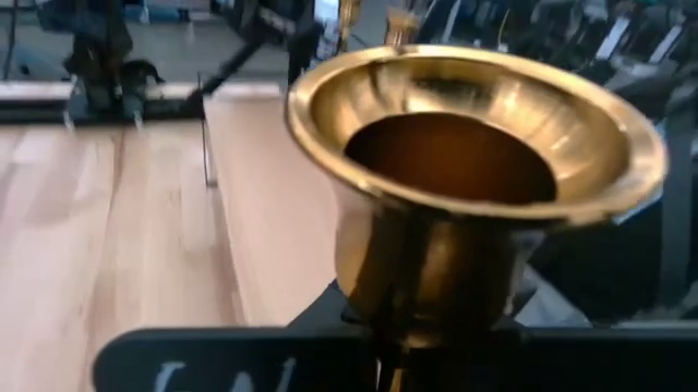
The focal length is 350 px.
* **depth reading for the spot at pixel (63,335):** 35 centimeters
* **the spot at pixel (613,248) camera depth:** 65 centimeters
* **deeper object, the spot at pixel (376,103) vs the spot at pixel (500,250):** the spot at pixel (376,103)
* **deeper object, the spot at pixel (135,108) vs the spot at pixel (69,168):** the spot at pixel (135,108)
